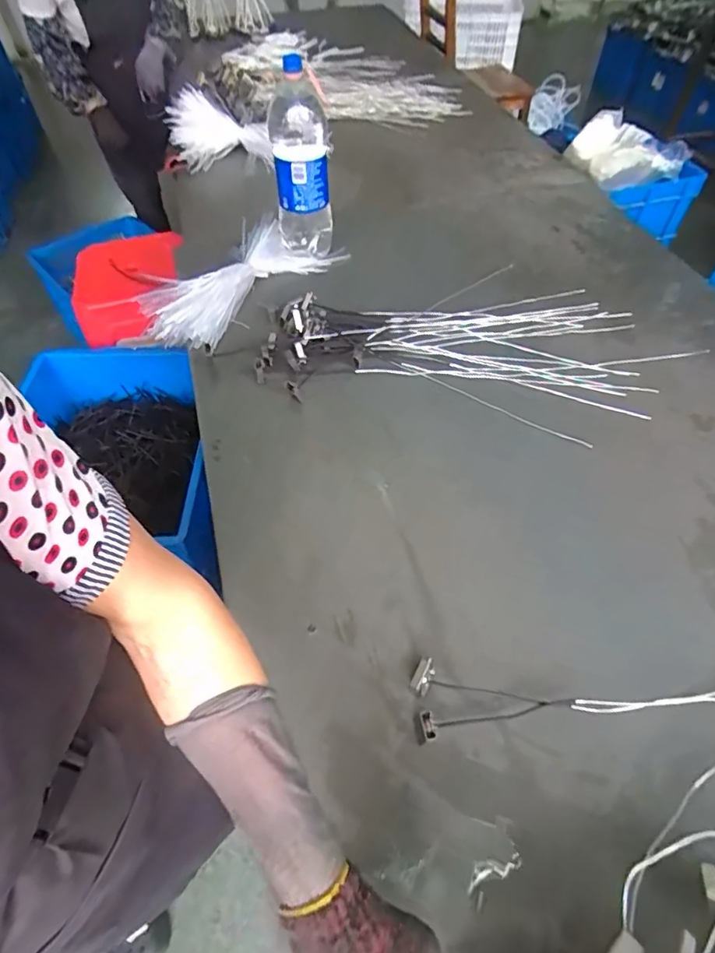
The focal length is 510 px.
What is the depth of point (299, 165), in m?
0.912
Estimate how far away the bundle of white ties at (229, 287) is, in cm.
100.2
